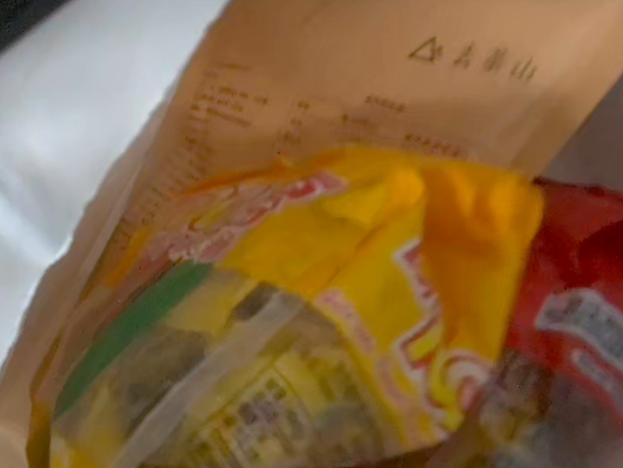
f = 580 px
Tell which is farther away: the point at (x=31, y=105) or the point at (x=591, y=394). Answer: the point at (x=591, y=394)
Tell which is farther away: the point at (x=62, y=236) or the point at (x=559, y=392). Answer: the point at (x=559, y=392)
What depth does the camera see the point at (x=576, y=292) at? Answer: 7.7 inches
The point at (x=619, y=277) is how far from the camera? Answer: 8.0 inches
Estimate the distance between the camera and the point at (x=495, y=467). Answer: 7.2 inches
